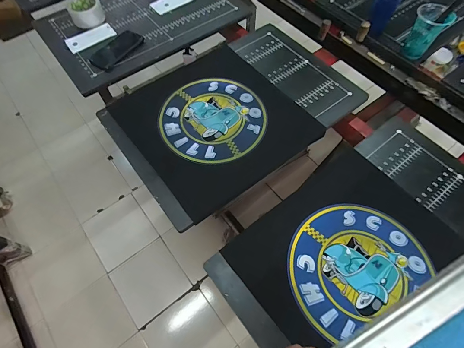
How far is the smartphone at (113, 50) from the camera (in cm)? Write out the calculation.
Edges: (95, 66), (137, 33)
Physical span across the view ≈ 15.6 cm
Span in the image = √((137 − 95)² + (66 − 33)²) = 53 px
Focal length ≈ 280 px
Distance from the camera = focal length × physical span / span in the image = 280 × 15.6 / 53 = 82.4 cm
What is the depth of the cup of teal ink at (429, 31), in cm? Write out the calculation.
Edges: (448, 6), (402, 55)
Physical span across the view ≈ 18.3 cm
Span in the image = √((448 − 402)² + (55 − 6)²) = 67 px
Distance from the camera = focal length × physical span / span in the image = 280 × 18.3 / 67 = 76.5 cm
